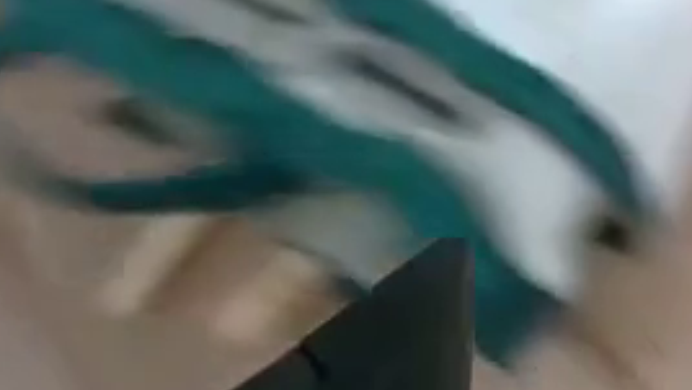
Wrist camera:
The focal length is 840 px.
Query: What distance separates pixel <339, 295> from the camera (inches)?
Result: roughly 11.7 inches
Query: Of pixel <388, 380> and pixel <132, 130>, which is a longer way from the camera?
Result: pixel <132, 130>
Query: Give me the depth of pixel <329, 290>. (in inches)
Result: roughly 11.8 inches
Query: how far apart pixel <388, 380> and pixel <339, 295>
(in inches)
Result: roughly 9.0 inches
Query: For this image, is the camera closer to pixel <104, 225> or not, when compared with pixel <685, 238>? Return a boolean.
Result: false
